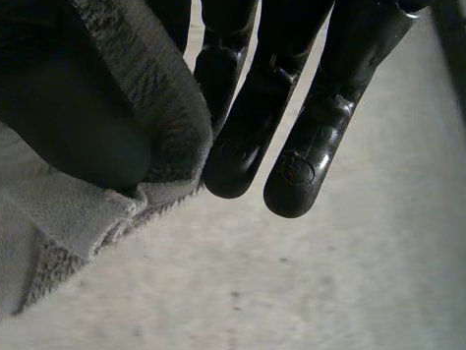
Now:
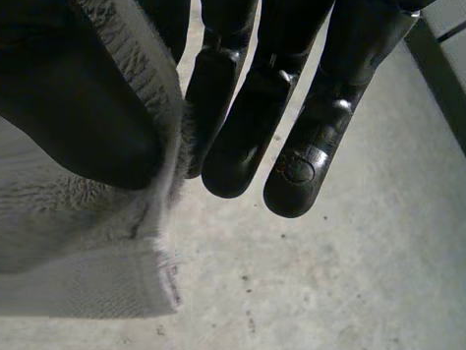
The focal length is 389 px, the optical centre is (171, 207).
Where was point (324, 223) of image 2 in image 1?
[329, 254]
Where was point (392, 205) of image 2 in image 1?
[402, 249]
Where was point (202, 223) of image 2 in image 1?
[202, 231]
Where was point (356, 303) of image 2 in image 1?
[344, 342]
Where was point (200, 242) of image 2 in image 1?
[196, 249]
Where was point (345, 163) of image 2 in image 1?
[363, 197]
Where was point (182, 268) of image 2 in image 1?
[173, 272]
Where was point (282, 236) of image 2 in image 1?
[283, 259]
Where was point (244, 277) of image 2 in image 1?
[234, 294]
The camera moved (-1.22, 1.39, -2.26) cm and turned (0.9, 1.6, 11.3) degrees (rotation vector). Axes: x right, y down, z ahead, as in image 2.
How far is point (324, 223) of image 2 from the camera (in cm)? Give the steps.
Match in image 1: (329, 254)
Lens distortion: small
Without the rotation = (329, 254) rotated by (-0.9, -1.6, -11.3) degrees = (323, 229)
Disparity in y = 229 − 223 = 6 px, too small to triangulate
Estimated depth ≈ 89.4 cm
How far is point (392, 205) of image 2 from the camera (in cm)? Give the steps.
Match in image 1: (402, 249)
Lens distortion: small
Without the rotation = (402, 249) rotated by (-0.9, -1.6, -11.3) degrees = (392, 210)
Disparity in y = 210 − 205 = 5 px, too small to triangulate
Estimated depth ≈ 105.8 cm
